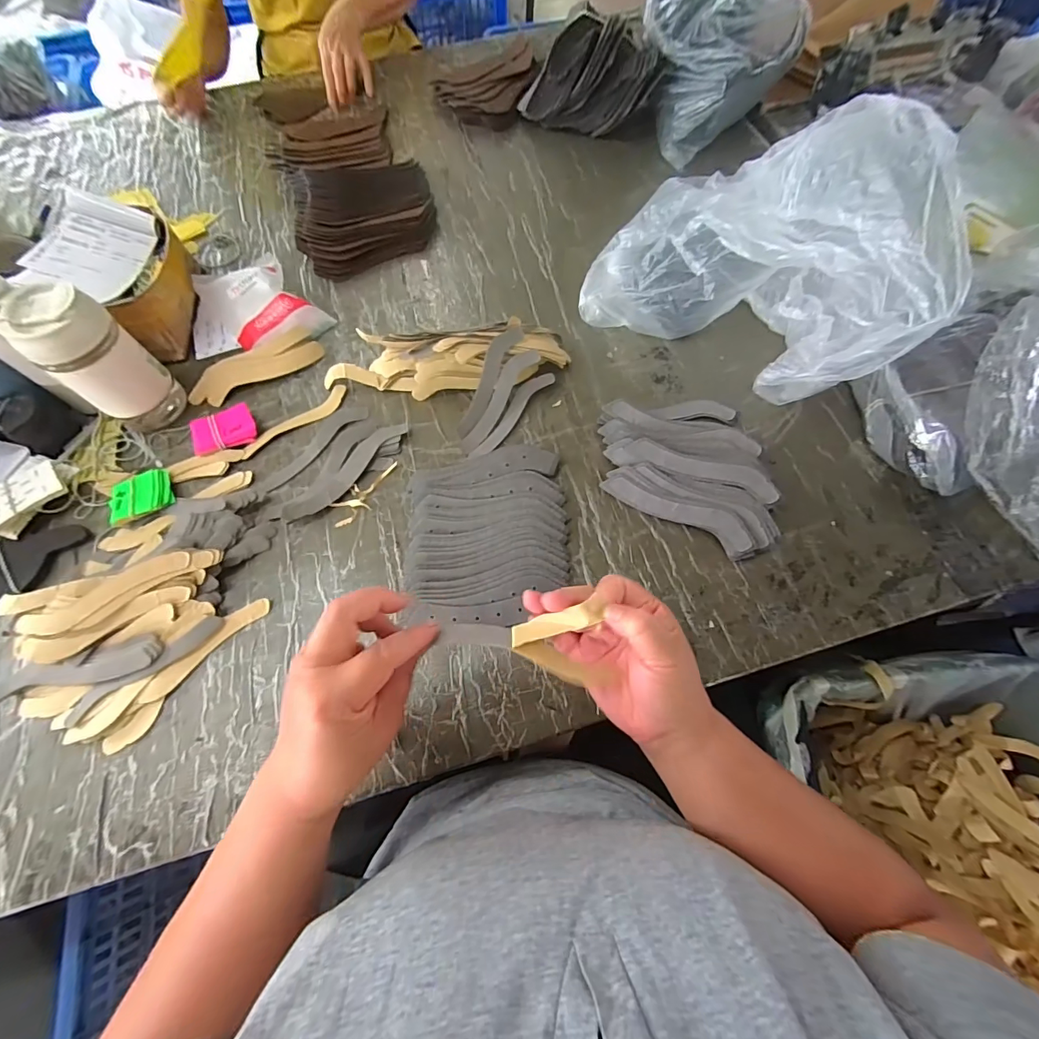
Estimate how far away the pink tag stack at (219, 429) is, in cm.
53.2
